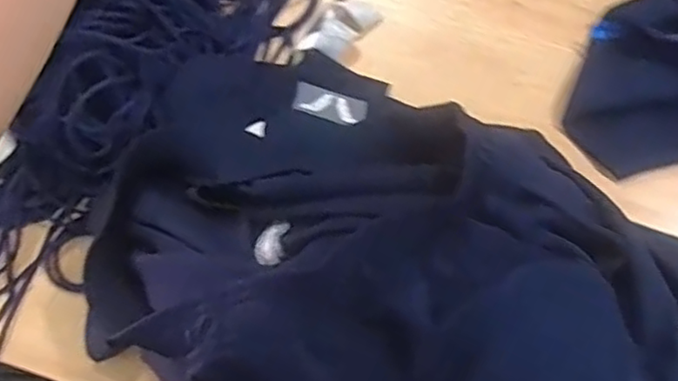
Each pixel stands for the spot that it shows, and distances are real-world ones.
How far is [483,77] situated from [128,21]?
0.29m

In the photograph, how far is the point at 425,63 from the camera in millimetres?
580

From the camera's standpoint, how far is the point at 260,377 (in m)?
0.38

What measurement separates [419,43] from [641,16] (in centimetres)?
19.6

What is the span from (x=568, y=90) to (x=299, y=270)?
12.16 inches

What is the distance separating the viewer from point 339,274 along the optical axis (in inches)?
15.01

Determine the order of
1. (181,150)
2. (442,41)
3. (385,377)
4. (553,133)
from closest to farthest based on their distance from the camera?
(385,377), (181,150), (553,133), (442,41)

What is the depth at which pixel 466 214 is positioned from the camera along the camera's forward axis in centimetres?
41.8

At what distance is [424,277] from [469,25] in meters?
0.29

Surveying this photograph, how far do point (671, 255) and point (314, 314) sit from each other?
292 millimetres

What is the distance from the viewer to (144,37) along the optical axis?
0.54 metres

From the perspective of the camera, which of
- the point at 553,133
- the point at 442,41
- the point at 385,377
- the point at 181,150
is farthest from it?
the point at 442,41

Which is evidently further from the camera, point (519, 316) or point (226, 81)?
point (226, 81)

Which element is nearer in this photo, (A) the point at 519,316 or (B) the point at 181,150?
(A) the point at 519,316

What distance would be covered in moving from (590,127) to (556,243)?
0.505 feet

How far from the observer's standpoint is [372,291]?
380 millimetres

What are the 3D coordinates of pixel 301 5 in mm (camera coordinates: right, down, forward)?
(-30, -167, 608)

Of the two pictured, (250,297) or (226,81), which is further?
(226,81)

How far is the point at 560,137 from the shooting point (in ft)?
1.74

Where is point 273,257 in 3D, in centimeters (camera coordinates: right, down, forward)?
(-4.1, 4.5, 42.3)

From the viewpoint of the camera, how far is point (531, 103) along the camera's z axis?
21.55 inches

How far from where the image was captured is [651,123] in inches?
20.63

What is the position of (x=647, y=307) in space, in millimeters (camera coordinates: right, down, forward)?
(222, 84, 426)
